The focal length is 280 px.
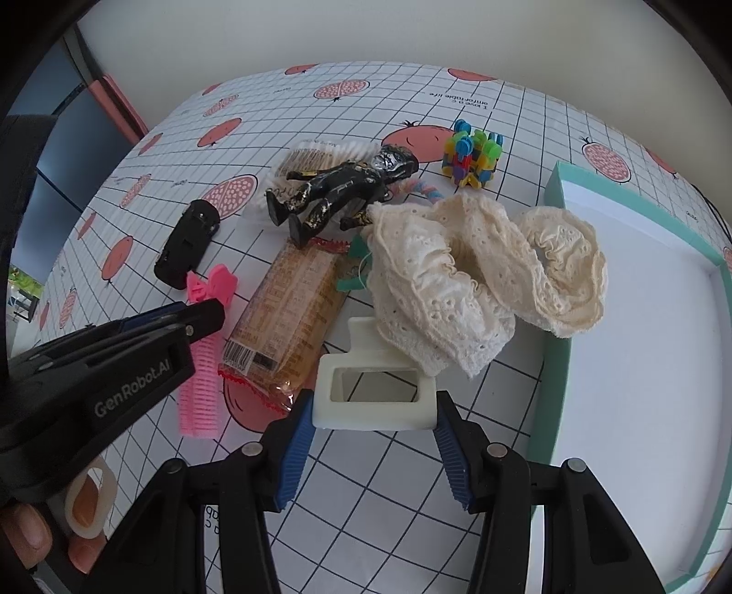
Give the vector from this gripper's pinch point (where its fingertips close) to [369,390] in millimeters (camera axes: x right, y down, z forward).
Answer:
(-2, -2, 12)

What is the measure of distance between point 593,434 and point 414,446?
0.102 m

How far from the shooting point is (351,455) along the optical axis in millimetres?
131

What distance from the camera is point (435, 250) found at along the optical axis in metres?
0.103

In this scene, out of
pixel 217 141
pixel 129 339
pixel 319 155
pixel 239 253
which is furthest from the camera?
pixel 217 141

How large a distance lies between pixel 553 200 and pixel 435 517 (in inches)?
7.92

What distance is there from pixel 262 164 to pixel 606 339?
1.019 ft

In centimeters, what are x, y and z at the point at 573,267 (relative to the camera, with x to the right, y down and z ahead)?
(9.0, -2.5, 10.0)

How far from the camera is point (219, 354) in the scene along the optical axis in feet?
0.503

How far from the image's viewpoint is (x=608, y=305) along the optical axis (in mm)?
130

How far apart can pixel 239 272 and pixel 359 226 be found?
0.095 meters

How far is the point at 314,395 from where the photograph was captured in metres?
0.114

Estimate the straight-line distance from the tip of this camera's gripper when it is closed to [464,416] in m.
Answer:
0.046

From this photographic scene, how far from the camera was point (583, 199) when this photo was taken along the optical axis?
15.4cm

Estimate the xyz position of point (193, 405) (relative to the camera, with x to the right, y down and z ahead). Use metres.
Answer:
(-0.102, 0.047, 0.132)

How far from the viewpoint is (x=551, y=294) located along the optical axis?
3.45 inches

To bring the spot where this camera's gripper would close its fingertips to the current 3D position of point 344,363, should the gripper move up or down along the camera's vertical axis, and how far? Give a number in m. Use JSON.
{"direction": "up", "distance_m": 0.019}

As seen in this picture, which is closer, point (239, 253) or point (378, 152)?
point (378, 152)

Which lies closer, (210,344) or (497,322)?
(497,322)

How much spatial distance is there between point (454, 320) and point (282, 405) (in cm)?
9.2

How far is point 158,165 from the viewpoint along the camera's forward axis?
295 mm

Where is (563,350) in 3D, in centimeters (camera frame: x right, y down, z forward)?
(8.9, 1.3, 10.8)

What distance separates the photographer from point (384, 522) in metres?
0.116

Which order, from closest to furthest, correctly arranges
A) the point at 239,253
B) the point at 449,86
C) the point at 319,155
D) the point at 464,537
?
the point at 464,537 → the point at 319,155 → the point at 239,253 → the point at 449,86

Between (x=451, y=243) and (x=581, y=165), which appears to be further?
(x=581, y=165)

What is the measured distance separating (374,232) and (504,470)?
9.9 centimetres

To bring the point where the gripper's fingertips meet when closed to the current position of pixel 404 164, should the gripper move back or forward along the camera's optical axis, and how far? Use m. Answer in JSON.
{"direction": "forward", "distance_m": 0.027}
